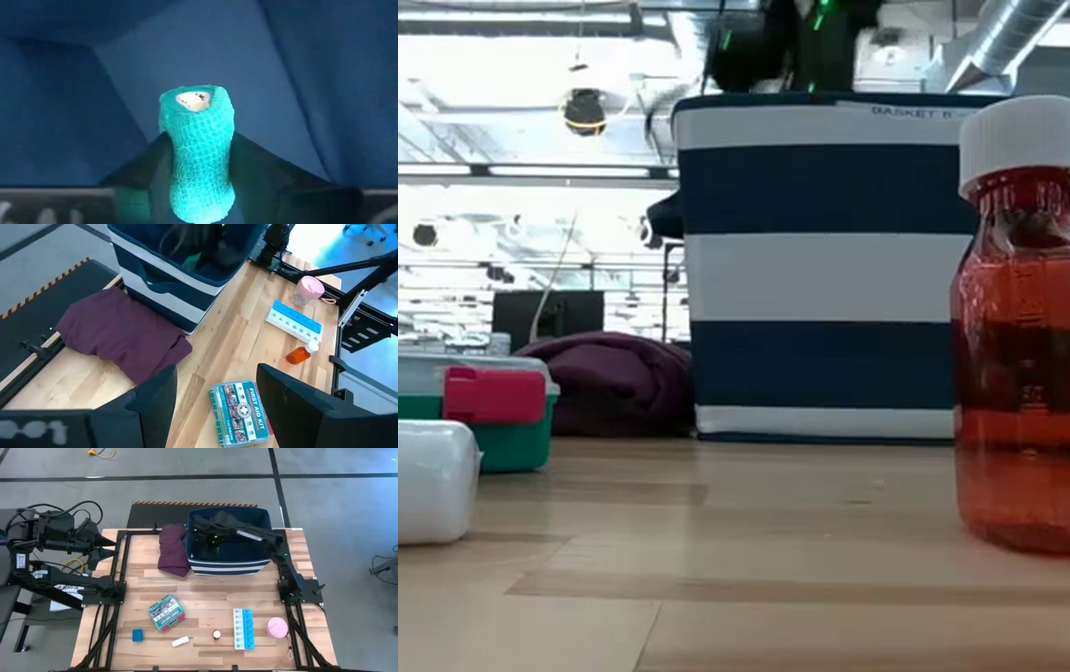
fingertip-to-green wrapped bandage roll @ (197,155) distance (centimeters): 1.9
